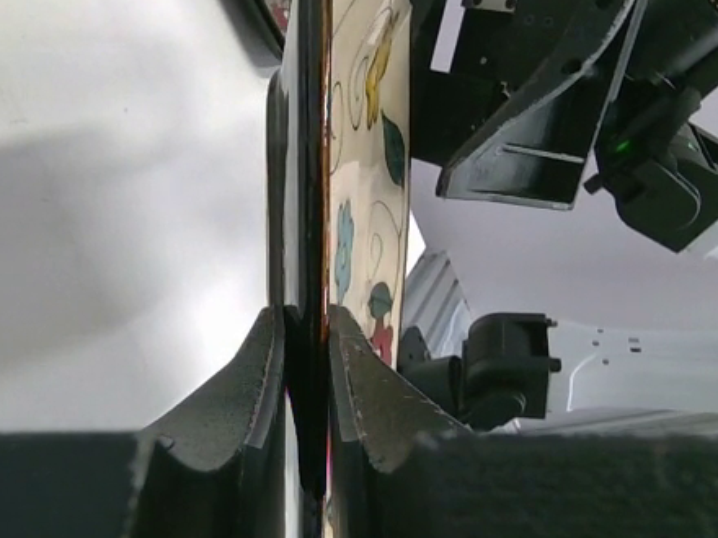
is the spot at column 598, row 264 further away than 0.4 meters from cam
(Y/N)
Y

Need depth of the spot at column 467, row 532 from the camera.
0.032 meters

Find the distance between the spot at column 493, row 357 and the camera.
0.540 meters

